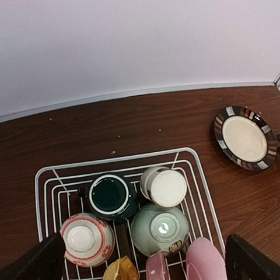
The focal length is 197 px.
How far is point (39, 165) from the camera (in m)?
0.446
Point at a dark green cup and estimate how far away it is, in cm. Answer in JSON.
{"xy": [110, 196], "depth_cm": 32.0}
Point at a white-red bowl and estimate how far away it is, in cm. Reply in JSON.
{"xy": [85, 239], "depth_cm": 30.0}
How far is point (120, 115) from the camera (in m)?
0.542
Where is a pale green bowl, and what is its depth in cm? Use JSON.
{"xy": [160, 229], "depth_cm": 32.1}
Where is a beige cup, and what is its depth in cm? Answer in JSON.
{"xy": [164, 186], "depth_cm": 32.5}
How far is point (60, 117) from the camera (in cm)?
52.3
